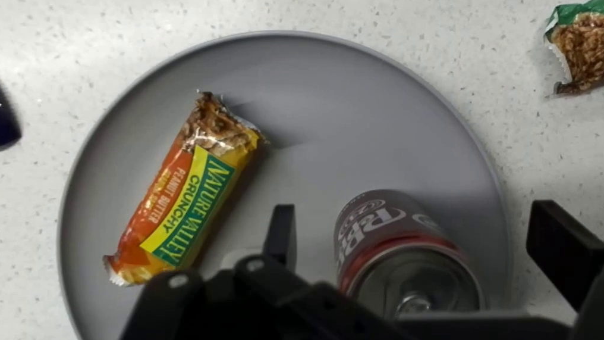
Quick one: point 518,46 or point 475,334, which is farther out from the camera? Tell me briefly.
Looks like point 518,46.

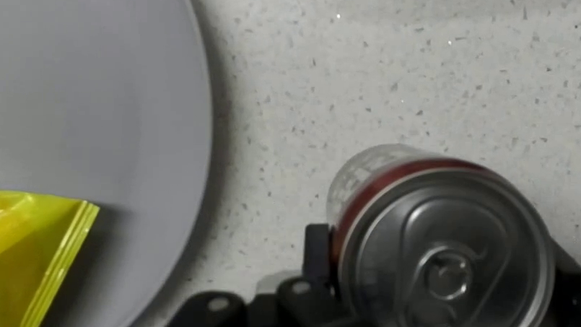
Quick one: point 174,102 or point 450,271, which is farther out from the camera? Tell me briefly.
Looks like point 174,102.

